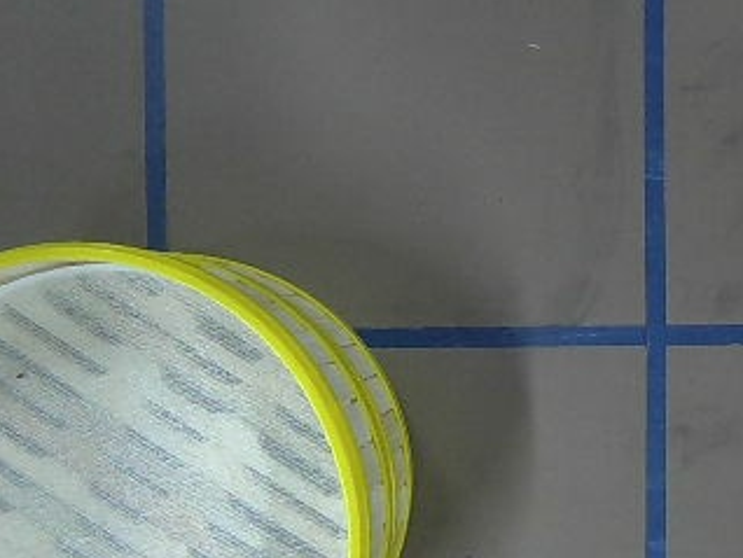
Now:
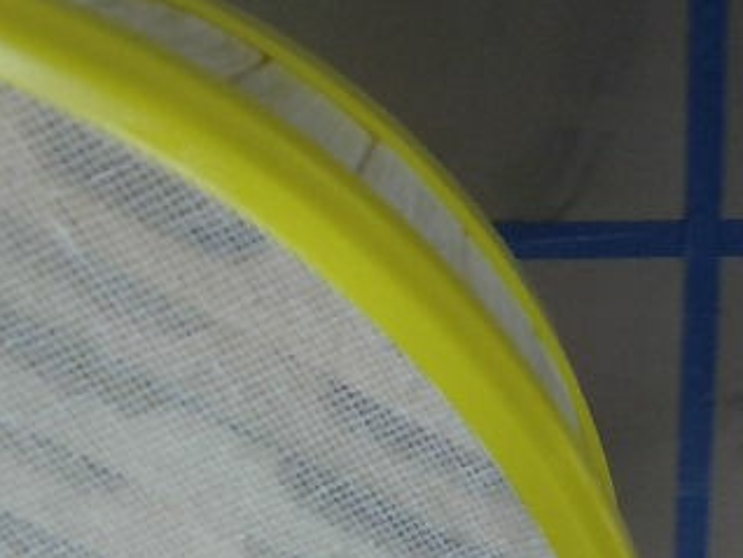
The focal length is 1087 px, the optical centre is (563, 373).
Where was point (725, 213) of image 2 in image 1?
[668, 321]
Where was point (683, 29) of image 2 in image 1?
[641, 226]
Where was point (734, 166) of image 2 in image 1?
[672, 297]
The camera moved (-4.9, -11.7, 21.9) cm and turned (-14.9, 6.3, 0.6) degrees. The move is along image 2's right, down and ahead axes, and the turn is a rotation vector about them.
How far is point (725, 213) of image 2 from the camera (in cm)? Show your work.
Same point in image 1: (668, 321)
Lens distortion: small
Without the rotation = (668, 321) rotated by (14.9, -6.3, -0.6) degrees = (548, 28)
Shift in y = 28 - 213 = -185 px
Pixels from centre = 28 - 373 = -345 px
Depth = (focal length * move down - pixels from centre * move ahead) / shift = (1087 * (-11.7) - (-345) * 21.9) / (-185) = (-12717.9 - (-7555.5)) / (-185) = -5162.4 / (-185) = 27.9 cm
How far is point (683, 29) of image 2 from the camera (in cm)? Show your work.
Same point in image 1: (641, 226)
Lens distortion: small
Without the rotation = (641, 226) rotated by (14.9, -6.3, -0.6) degrees = (519, -79)
Shift in x = 519 - 683 = -164 px
Pixels from centre = 519 - 563 = -44 px
Depth = (focal length * move right - pixels from centre * move ahead) / shift = (1087 * (-4.9) - (-44) * 21.9) / (-164) = (-5326.3 - (-963.6)) / (-164) = -4362.7 / (-164) = 26.6 cm
